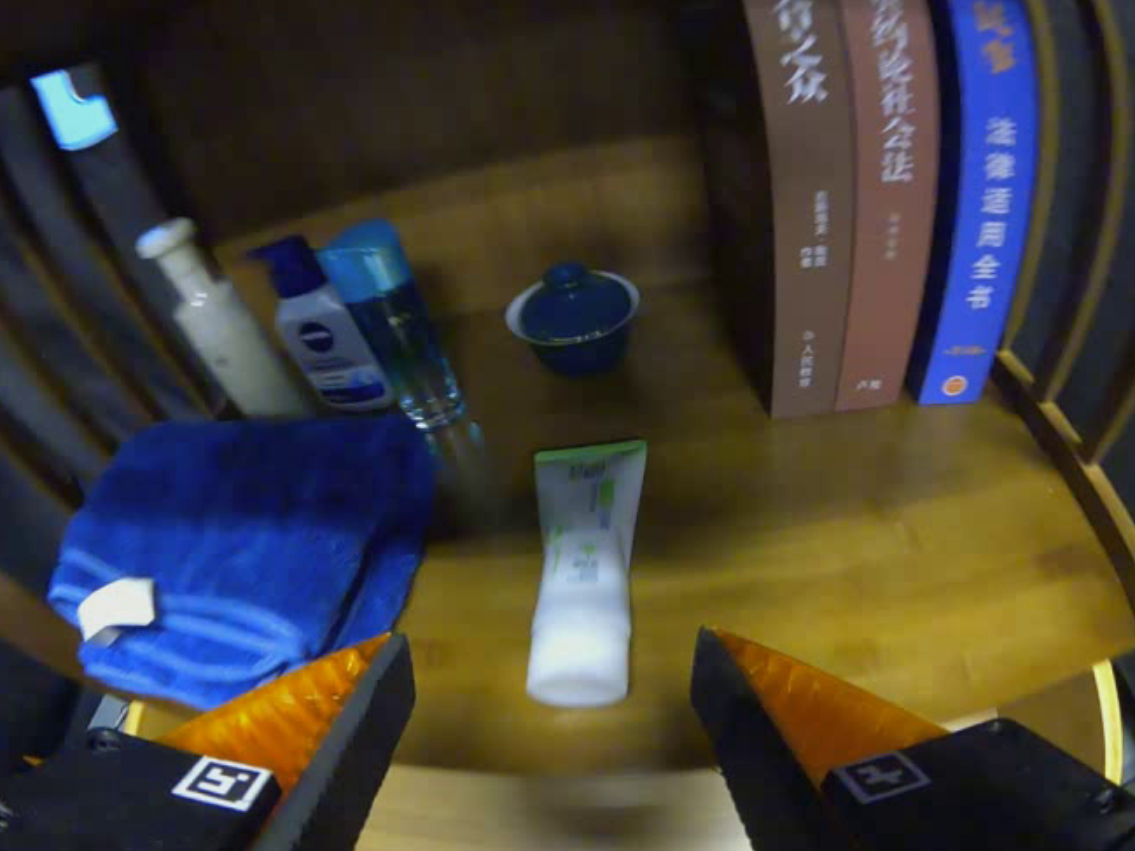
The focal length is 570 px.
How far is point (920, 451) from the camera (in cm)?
23.9
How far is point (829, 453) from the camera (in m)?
0.254
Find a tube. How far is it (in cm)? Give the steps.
Pixel: (586, 574)
Endpoints: (541, 572), (629, 576)
Size in the image = √((629 − 541)² + (576 − 572)²) = 88 px
True size ≈ 3.3 cm
Depth = focal length × true size / size in the image = 570 × 3.3 / 88 = 21.4 cm
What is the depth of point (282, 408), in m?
0.330
